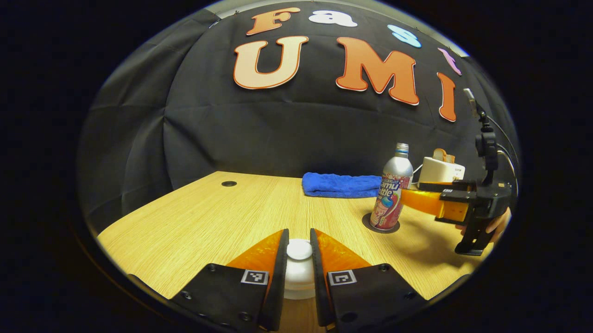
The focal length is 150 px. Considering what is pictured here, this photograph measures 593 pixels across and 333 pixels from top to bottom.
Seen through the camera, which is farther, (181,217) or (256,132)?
(256,132)

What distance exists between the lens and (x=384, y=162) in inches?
20.92

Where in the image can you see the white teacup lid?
[299,249]

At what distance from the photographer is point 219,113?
51.8 cm

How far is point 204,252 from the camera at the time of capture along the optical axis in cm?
16.9

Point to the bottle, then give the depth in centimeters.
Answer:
(391, 194), 23.3 centimeters

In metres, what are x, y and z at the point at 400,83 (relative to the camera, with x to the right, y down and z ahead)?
(0.401, -0.384, 0.376)

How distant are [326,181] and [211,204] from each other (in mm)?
373

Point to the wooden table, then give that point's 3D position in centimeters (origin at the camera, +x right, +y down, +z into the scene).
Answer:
(208, 222), at (-19.0, 12.9, 25.8)

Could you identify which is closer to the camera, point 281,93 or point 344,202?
point 344,202

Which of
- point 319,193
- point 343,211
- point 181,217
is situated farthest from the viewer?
point 319,193

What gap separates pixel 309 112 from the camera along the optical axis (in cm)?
50.3

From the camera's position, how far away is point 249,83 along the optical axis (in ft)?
1.546

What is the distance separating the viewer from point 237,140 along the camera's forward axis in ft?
1.876

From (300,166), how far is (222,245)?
451 mm

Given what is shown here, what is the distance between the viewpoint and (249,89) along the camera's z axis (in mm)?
484

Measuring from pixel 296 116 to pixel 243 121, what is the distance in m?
0.213

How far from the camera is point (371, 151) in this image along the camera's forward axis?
0.524 m

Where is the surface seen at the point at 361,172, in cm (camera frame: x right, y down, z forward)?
(26.3, 1.3, 56.7)

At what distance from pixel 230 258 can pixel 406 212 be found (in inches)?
17.21
